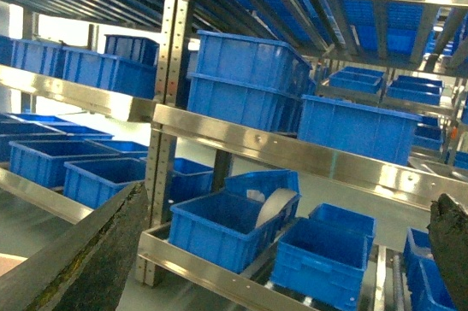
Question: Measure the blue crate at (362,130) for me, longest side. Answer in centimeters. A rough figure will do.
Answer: I'd put the blue crate at (362,130) at 34 cm.

